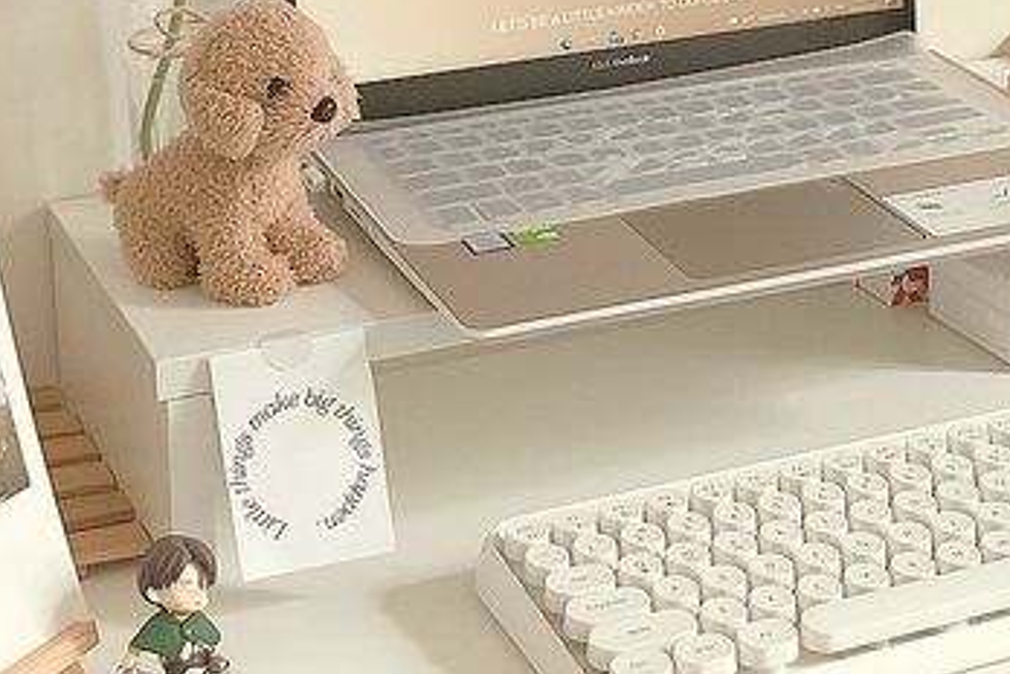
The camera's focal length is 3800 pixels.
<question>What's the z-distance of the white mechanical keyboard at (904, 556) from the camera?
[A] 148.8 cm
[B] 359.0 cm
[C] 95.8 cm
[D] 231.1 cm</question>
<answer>[A] 148.8 cm</answer>
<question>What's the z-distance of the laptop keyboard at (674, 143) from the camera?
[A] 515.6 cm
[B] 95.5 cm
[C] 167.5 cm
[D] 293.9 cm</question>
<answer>[C] 167.5 cm</answer>
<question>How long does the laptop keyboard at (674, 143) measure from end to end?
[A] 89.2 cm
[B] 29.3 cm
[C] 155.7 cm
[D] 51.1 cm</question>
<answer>[B] 29.3 cm</answer>
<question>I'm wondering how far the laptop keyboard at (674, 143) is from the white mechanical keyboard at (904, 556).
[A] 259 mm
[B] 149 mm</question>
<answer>[A] 259 mm</answer>
